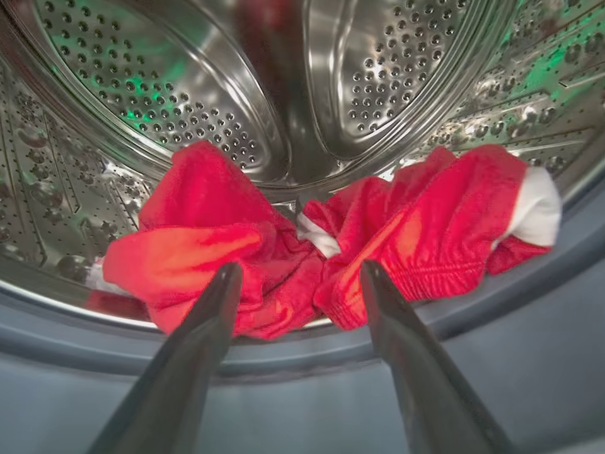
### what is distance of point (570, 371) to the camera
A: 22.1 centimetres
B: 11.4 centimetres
B: 11.4 centimetres

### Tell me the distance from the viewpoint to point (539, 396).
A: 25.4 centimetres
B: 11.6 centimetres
B: 11.6 centimetres

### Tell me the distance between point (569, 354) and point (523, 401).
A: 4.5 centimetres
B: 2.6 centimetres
B: 2.6 centimetres

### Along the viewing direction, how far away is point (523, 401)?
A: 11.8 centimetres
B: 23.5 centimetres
A: 11.8 centimetres

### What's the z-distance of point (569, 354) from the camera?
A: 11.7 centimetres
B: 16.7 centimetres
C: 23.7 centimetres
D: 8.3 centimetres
A: 11.7 centimetres

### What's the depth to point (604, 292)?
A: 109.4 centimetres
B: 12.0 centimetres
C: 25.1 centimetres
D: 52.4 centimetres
B: 12.0 centimetres

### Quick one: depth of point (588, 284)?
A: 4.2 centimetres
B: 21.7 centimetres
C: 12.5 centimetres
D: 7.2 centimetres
C: 12.5 centimetres

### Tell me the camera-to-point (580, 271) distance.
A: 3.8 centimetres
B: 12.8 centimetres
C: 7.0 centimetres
B: 12.8 centimetres

